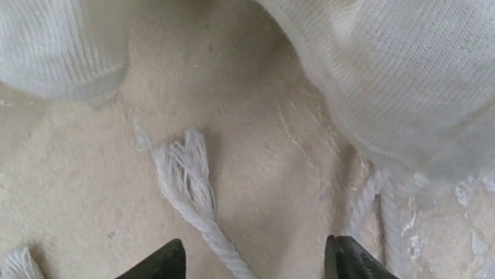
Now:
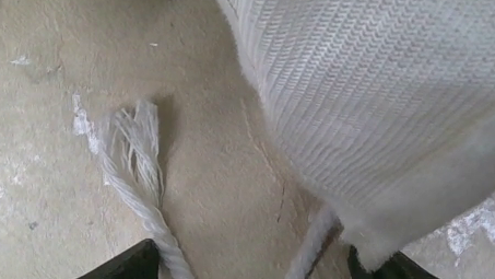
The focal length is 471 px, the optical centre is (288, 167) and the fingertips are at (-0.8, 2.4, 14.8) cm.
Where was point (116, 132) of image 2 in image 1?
[171, 162]
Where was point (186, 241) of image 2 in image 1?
[242, 232]
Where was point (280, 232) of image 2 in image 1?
[323, 209]
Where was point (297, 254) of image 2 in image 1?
[347, 222]
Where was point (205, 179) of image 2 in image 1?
[256, 174]
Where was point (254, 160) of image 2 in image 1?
[293, 152]
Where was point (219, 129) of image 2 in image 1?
[261, 130]
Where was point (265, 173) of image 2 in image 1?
[304, 162]
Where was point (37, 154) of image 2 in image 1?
[108, 172]
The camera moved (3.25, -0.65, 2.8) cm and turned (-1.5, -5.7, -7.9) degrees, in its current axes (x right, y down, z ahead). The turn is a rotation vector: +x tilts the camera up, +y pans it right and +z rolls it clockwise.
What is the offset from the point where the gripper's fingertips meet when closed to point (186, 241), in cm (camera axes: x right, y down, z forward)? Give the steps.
Match in image 1: (242, 232)
Lens distortion: small
Without the rotation = (242, 232) rotated by (1.5, 5.7, 7.9) degrees = (281, 216)
Disparity in x = 281 - 186 = 95 px
Pixels from centre = 281 - 288 = -7 px
Depth = (focal length * move right - pixels from centre * move ahead) / disparity = (471 * 3.25 - (-7) * 2.8) / 95 = (1530.75 - (-19.6)) / 95 = 1550.35 / 95 = 16.3 cm
Right of the camera = (x - centre x) * depth / focal length = (186 - 288) * 16.3 / 471 = -3.5 cm
Down from the camera = (y - centre y) * depth / focal length = (241 - 167) * 16.3 / 471 = 2.6 cm
Offset = (right, down, depth) - fingertips = (-3.5, 2.6, 16.3) - (-0.8, 2.4, 14.8) = (-2.7, 0.2, 1.5) cm
Between the fingers? maybe
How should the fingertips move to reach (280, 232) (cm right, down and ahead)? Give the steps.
Match in image 1: (323, 209)
Lens distortion: small
Without the rotation = (323, 209) rotated by (1.5, 5.7, 7.9) degrees = (365, 205)
Disparity in x = 365 - 280 = 85 px
Pixels from centre = 365 - 288 = 77 px
Depth = (focal length * move right - pixels from centre * move ahead) / disparity = (471 * 3.25 - 77 * 2.8) / 85 = (1530.75 - 215.6) / 85 = 1315.15 / 85 = 15.5 cm
Right of the camera = (x - centre x) * depth / focal length = (280 - 288) * 15.5 / 471 = -0.3 cm
Down from the camera = (y - centre y) * depth / focal length = (232 - 167) * 15.5 / 471 = 2.1 cm
Offset = (right, down, depth) - fingertips = (-0.3, 2.1, 15.5) - (-0.8, 2.4, 14.8) = (0.5, -0.3, 0.7) cm
Between the fingers? maybe
